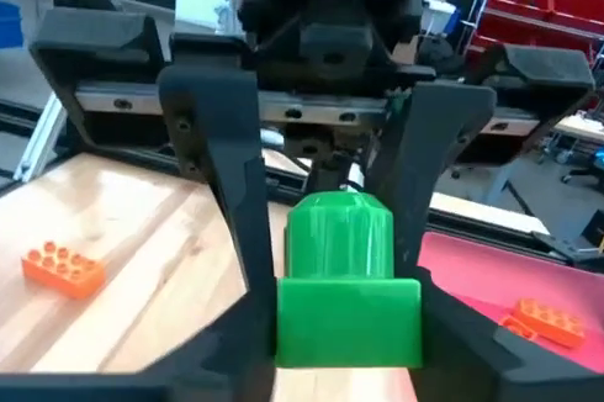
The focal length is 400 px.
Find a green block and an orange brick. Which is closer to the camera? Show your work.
Green block: pixel (349, 319), depth ≈ 8.6 cm
Orange brick: pixel (56, 266), depth ≈ 34.0 cm
Compare the depths: 8.6 < 34.0
Answer: green block
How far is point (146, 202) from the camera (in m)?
0.490
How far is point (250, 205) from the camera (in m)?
0.113
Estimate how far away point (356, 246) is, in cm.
9.2
